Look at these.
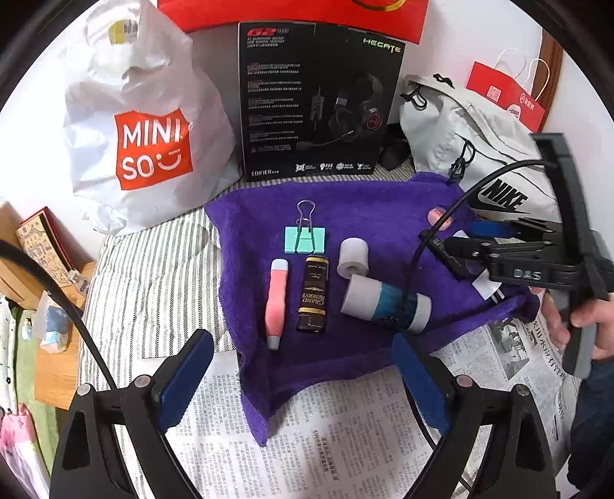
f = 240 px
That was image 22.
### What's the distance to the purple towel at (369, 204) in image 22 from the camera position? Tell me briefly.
It's 29.4 centimetres away.

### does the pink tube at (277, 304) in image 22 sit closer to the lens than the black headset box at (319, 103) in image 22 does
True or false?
true

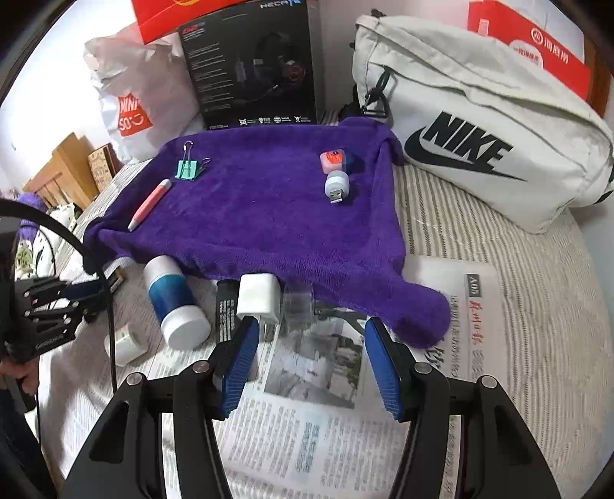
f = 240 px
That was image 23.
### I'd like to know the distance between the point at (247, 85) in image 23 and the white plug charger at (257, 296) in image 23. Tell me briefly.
My estimate is 33.4 centimetres.

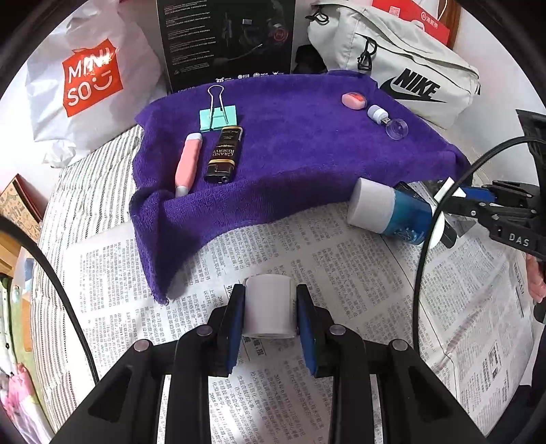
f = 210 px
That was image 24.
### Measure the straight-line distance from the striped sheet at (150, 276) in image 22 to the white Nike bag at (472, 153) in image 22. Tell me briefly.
I get 45.5 centimetres.

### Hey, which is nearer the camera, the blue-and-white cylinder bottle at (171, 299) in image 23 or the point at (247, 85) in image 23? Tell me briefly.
I'd say the blue-and-white cylinder bottle at (171, 299) in image 23.

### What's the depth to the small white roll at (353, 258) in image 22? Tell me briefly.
Looks like 21.5 centimetres.

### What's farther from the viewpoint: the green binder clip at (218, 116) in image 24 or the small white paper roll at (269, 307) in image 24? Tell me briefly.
the green binder clip

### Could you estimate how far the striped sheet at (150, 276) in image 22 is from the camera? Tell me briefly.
The striped sheet at (150, 276) in image 22 sits about 22.6 centimetres away.

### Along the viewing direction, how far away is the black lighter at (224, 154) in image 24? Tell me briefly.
Looks like 16.9 centimetres.

